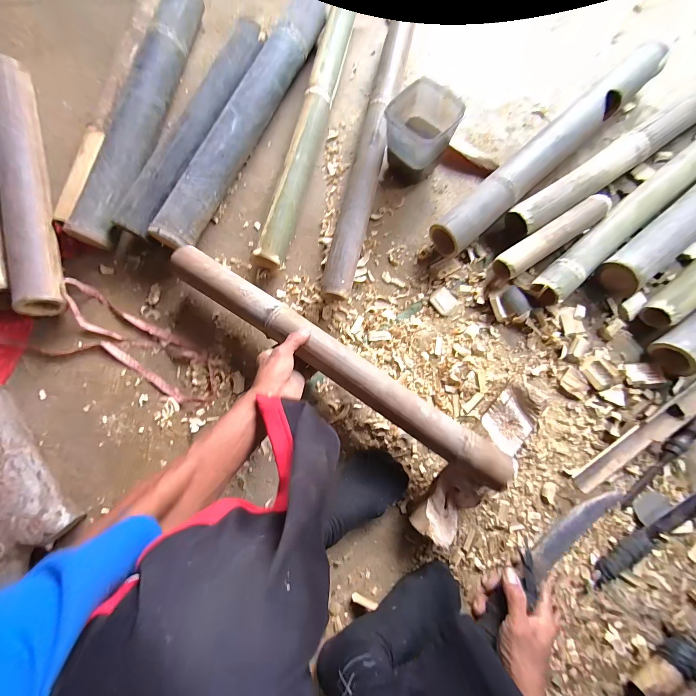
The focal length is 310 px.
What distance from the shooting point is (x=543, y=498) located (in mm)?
526

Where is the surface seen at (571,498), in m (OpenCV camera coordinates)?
(0.376, 0.254, 0.522)

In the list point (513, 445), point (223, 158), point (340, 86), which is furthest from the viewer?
point (340, 86)

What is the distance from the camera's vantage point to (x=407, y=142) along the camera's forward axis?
0.549 m

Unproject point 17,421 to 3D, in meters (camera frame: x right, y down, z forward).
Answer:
(-0.571, 0.127, 0.535)

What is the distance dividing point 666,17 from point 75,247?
1358 millimetres

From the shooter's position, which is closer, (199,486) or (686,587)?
(199,486)

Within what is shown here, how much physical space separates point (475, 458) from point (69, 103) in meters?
1.029

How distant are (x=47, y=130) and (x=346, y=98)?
0.619 metres

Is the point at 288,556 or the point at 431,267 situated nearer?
the point at 288,556

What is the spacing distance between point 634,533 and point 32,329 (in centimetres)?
111.7

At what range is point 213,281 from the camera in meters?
0.527

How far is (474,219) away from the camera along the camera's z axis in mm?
560

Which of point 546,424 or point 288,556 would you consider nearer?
point 288,556

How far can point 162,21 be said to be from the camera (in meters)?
0.618

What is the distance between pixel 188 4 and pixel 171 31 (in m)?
0.079

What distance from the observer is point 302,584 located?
0.566ft

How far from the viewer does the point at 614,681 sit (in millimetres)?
463

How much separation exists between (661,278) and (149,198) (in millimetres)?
988

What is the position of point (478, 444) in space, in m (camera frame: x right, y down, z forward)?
(0.192, 0.143, 0.458)

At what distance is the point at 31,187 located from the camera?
1.879ft

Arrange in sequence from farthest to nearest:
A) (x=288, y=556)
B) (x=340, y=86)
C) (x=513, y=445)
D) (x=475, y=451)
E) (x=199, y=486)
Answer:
(x=340, y=86)
(x=513, y=445)
(x=475, y=451)
(x=199, y=486)
(x=288, y=556)

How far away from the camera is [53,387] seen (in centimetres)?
58.4
